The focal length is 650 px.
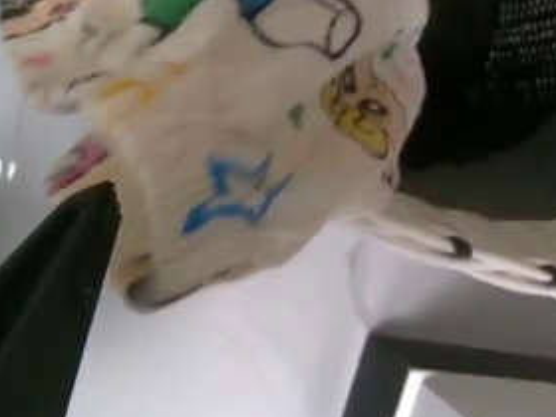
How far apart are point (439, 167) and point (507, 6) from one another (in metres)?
0.201

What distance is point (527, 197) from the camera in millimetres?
435

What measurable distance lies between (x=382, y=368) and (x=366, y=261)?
0.407ft

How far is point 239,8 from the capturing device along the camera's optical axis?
0.154 meters

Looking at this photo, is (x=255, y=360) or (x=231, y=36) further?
(x=255, y=360)

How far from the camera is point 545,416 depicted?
642mm

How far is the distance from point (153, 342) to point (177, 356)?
0.031 m

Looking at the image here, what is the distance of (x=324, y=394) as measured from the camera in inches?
29.36

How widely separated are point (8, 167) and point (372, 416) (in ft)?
1.490

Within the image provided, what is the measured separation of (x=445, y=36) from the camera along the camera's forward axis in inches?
25.58

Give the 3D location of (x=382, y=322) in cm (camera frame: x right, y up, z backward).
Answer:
(12.4, -13.3, -75.3)

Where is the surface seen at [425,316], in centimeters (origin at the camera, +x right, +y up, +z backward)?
(18.0, -13.0, -77.4)

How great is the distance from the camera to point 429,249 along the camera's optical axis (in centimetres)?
21.3

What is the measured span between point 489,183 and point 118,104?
0.387m

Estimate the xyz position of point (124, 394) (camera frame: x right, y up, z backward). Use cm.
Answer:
(-15.4, -18.7, -65.8)

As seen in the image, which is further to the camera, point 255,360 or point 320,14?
point 255,360

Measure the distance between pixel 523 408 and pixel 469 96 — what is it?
1.072 ft

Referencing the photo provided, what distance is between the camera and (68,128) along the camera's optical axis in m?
0.575

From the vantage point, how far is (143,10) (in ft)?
0.535

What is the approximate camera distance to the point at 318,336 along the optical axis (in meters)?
0.726
